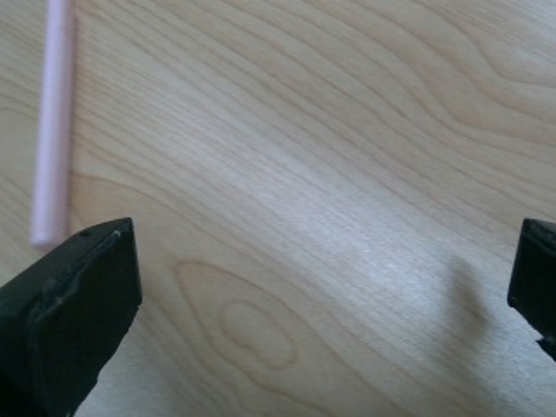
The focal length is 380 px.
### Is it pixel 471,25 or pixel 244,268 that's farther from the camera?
pixel 471,25

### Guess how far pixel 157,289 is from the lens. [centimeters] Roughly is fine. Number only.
12

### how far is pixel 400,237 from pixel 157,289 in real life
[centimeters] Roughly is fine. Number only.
8

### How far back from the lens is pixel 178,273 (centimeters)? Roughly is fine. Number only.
12

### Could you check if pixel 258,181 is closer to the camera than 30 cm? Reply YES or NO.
YES.

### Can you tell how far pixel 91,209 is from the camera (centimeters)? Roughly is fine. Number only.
13

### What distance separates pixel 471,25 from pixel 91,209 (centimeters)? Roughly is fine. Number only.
15

